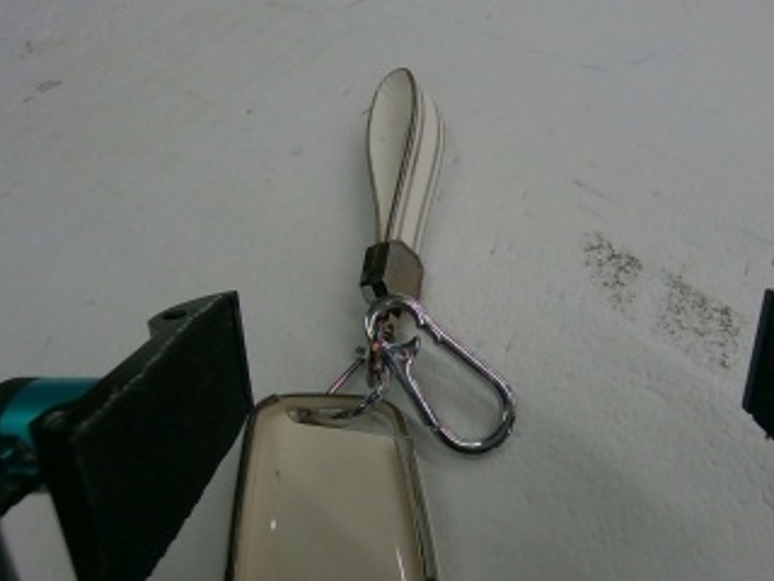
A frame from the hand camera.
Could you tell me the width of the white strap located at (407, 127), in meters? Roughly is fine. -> 0.02 meters
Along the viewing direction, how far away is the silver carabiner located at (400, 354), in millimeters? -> 128 millimeters
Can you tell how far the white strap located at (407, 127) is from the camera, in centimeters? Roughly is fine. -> 17 centimeters
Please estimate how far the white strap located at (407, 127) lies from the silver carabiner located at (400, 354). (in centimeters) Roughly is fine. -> 8 centimeters
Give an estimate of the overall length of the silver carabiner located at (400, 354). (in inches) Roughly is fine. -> 2 inches
